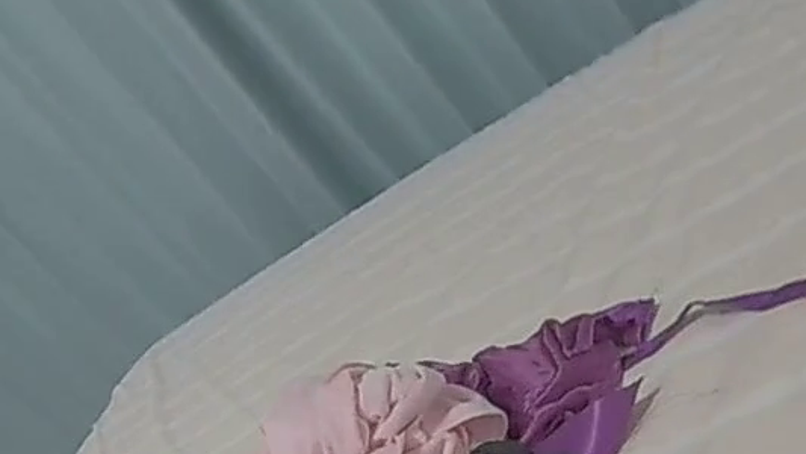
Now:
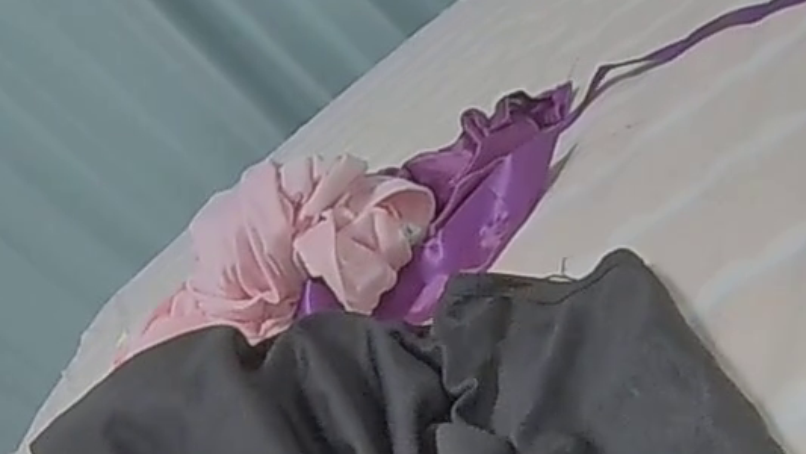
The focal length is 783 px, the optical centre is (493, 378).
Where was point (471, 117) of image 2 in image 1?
[550, 327]
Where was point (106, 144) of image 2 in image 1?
[155, 194]
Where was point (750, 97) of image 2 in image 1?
out of view
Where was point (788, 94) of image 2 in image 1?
out of view
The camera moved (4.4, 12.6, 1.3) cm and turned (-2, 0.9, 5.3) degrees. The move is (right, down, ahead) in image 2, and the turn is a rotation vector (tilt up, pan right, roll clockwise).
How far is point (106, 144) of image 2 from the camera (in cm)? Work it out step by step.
In image 1: (155, 194)
Lens distortion: too large to triangulate
Depth ≈ 159.0 cm
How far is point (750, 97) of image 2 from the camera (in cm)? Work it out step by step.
In image 1: out of view, so can't triangulate
Depth ≈ 37.2 cm
